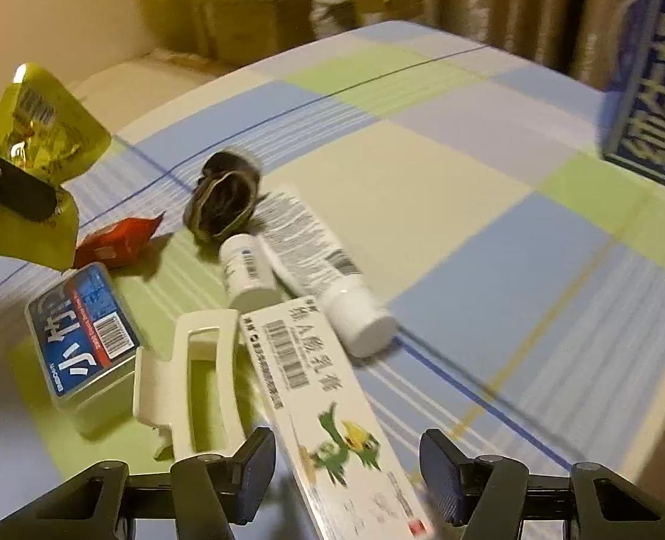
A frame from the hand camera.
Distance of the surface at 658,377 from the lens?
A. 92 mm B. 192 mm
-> B. 192 mm
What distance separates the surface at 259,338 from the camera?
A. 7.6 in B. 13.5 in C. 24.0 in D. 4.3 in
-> A. 7.6 in
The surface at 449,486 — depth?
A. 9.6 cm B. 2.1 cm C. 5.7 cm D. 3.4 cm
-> A. 9.6 cm
